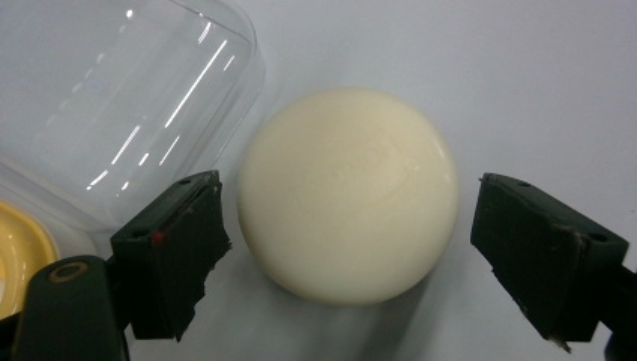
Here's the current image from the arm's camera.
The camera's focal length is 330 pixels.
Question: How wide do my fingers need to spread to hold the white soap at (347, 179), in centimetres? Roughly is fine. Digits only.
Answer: 6

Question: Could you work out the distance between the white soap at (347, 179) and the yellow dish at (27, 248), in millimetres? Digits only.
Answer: 87

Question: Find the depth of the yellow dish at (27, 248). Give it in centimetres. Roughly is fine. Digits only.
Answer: 9

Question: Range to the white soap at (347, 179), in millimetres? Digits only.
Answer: 90

